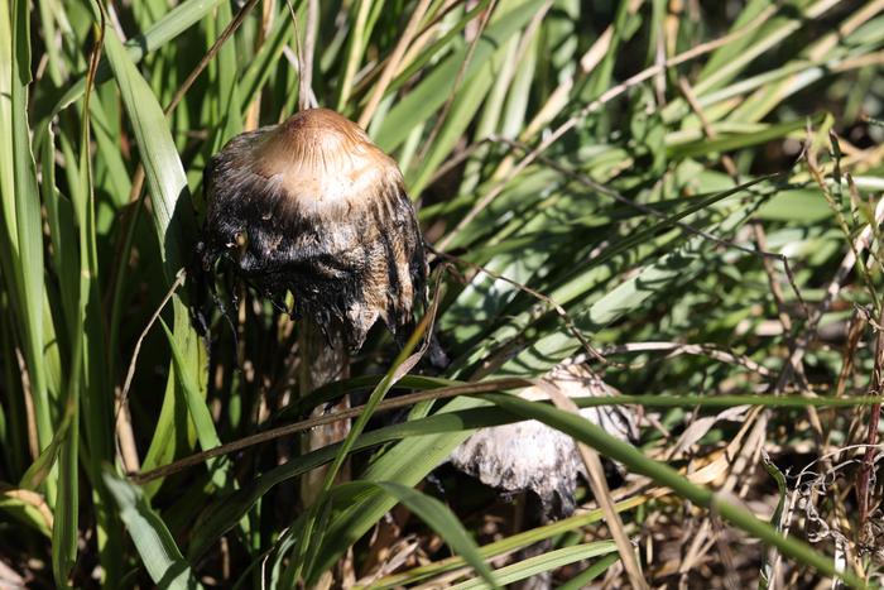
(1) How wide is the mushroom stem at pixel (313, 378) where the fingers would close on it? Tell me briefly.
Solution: Maybe 1.2 centimeters.
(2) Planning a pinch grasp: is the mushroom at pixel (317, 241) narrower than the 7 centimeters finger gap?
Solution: Yes
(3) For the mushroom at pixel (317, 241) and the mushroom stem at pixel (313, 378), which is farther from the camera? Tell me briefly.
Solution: Farther: the mushroom stem
